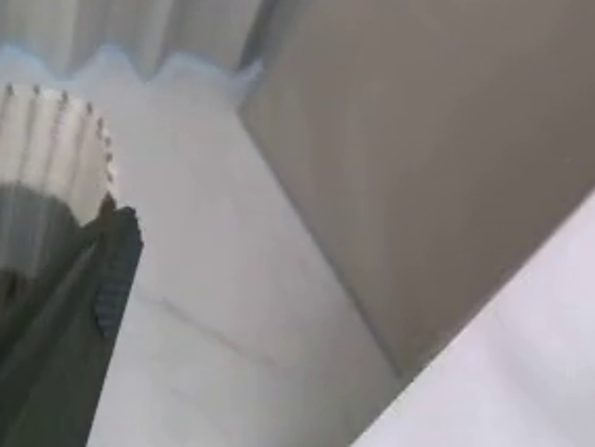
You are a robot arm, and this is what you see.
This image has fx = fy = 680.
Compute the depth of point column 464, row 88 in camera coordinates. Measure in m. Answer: 1.186 metres
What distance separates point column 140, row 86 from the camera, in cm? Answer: 155.5 centimetres
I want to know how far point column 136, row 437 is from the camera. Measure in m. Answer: 1.062 metres
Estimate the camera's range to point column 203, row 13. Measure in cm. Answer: 158.7 centimetres
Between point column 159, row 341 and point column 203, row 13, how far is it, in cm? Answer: 80.2 centimetres
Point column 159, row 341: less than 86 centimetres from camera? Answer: no
